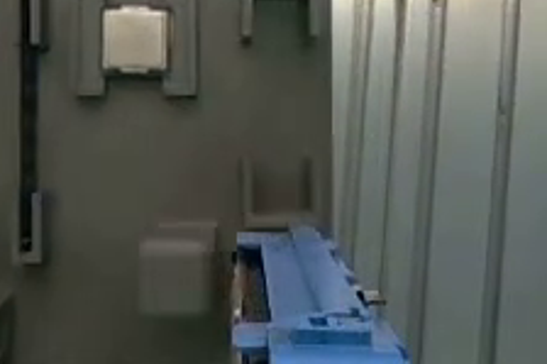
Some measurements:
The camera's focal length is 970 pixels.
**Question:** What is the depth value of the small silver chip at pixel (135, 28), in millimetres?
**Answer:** ~498 mm

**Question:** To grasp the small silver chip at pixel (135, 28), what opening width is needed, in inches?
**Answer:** ~1.3 in

